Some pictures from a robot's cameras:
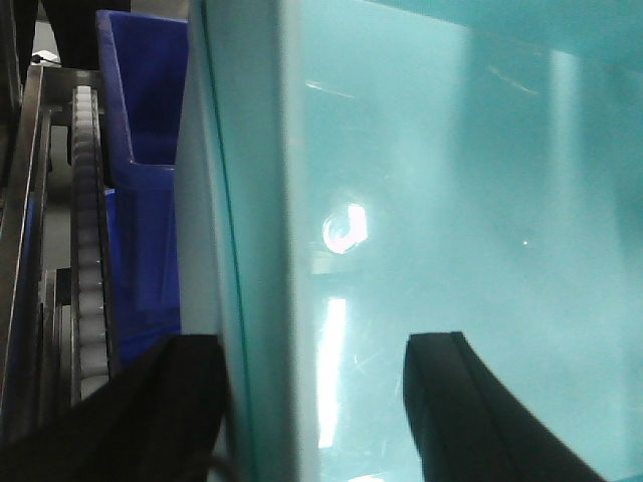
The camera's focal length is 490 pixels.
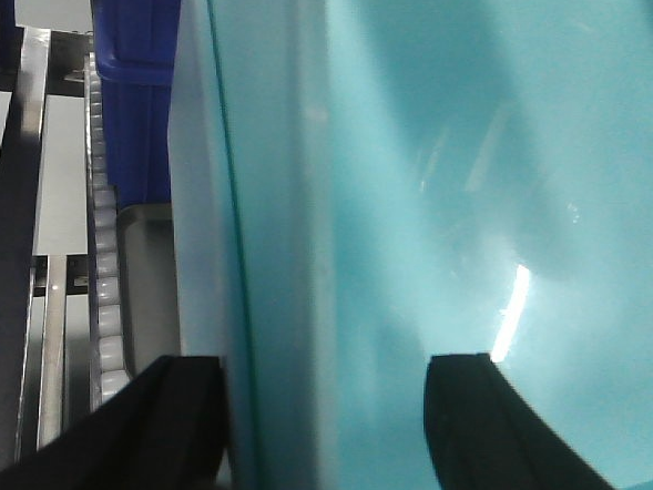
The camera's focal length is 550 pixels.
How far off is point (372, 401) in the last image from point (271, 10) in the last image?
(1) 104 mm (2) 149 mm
(2)
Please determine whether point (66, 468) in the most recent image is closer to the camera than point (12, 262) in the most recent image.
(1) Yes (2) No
(1)
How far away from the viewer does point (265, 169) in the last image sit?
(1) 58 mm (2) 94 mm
(2)
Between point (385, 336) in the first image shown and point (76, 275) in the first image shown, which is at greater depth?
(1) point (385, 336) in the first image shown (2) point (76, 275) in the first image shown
(2)
